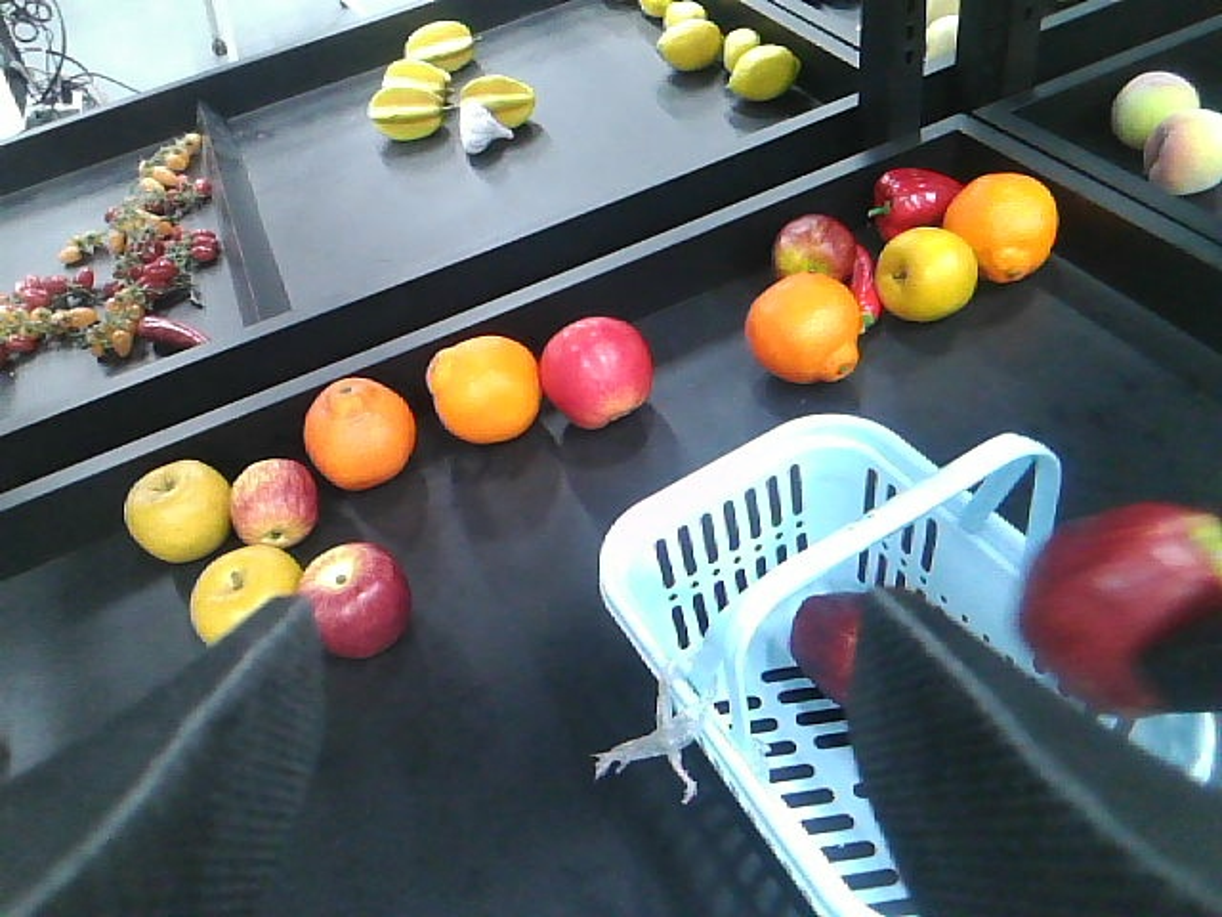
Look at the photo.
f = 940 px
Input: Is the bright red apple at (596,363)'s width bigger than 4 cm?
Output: yes
